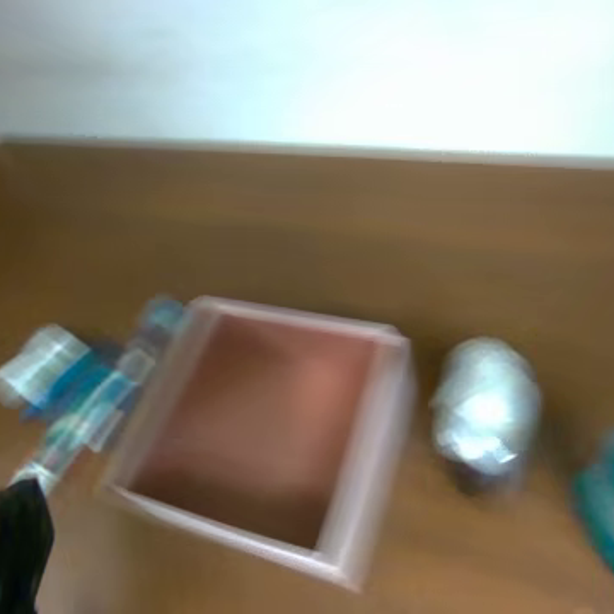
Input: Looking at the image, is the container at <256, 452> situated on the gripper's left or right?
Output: left
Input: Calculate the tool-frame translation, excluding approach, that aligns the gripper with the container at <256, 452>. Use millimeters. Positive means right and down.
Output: [-57, 276]
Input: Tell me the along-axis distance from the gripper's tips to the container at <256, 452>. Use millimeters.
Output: 349
